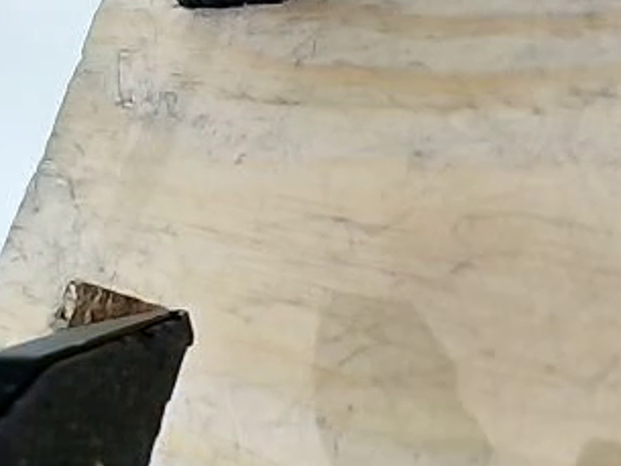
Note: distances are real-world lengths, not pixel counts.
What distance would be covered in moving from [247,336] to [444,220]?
4.9 cm

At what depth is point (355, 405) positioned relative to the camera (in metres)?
0.119

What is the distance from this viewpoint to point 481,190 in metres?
0.114

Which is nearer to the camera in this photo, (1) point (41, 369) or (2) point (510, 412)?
(1) point (41, 369)

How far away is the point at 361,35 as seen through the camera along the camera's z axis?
15.2 centimetres

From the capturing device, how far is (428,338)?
0.108 meters

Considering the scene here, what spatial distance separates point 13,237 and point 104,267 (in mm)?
37

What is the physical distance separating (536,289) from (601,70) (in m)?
0.048

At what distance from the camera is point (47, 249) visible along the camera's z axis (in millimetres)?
171

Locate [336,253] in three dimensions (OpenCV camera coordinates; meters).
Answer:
(0.005, 0.004, 0.126)

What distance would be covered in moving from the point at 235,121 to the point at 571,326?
0.095 metres

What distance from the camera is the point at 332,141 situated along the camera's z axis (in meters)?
0.145

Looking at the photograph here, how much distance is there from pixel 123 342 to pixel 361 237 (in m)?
0.051

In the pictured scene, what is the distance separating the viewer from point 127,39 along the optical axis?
18.5 centimetres

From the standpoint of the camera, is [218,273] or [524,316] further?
[218,273]

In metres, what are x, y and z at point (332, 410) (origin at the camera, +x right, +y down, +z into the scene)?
(0.004, 0.035, 0.122)

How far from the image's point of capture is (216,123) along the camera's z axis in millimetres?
158

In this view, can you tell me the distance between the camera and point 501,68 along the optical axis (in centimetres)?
12.7

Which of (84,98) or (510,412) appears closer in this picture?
(510,412)

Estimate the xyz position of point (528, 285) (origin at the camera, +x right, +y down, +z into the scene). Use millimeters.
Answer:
(37, 9, 102)

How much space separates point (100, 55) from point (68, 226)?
0.165 feet

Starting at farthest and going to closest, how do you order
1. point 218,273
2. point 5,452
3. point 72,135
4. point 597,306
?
1. point 72,135
2. point 218,273
3. point 597,306
4. point 5,452

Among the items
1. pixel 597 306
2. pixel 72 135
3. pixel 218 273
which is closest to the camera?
pixel 597 306
